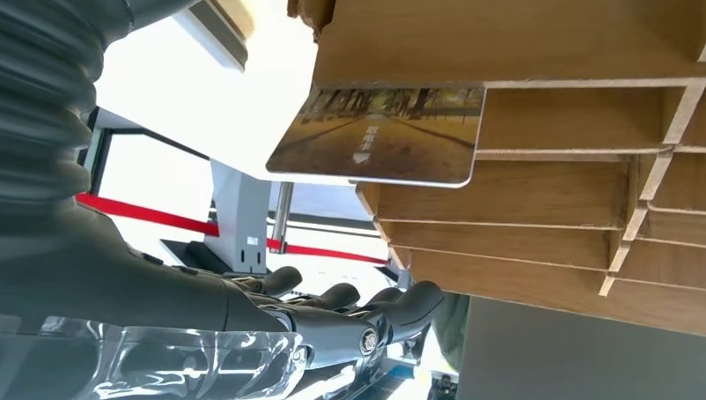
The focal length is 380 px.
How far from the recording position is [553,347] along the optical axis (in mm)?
265

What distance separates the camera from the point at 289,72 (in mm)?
289

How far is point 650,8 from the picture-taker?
90 millimetres

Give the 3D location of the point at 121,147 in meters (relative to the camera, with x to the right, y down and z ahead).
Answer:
(-2.000, -0.454, 3.218)

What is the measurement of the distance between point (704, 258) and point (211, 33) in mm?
252

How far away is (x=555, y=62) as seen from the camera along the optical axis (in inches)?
3.73

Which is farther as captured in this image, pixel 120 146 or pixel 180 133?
pixel 120 146

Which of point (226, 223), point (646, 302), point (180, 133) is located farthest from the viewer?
point (226, 223)

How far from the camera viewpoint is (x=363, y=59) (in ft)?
0.378

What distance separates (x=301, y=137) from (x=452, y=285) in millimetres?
141

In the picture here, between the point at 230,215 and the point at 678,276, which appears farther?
the point at 230,215

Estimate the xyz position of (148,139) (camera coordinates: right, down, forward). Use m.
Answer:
(-1.810, -0.533, 3.298)

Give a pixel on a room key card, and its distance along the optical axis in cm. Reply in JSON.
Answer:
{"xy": [379, 134], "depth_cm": 10.0}

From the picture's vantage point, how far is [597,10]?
0.309ft

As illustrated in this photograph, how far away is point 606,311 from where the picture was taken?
18.0cm

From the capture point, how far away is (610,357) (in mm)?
249

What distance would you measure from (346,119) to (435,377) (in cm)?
218.7
